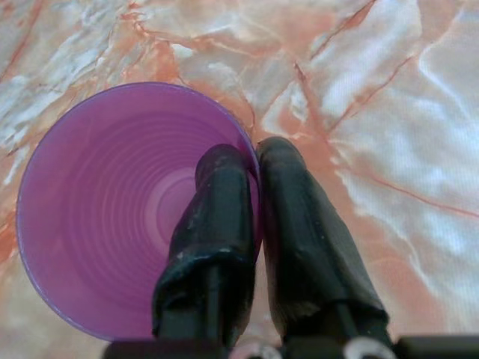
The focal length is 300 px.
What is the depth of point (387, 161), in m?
0.149
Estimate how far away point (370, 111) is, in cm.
16.4
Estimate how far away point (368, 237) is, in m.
0.136
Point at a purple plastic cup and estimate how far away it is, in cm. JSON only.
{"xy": [107, 188], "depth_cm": 13.2}
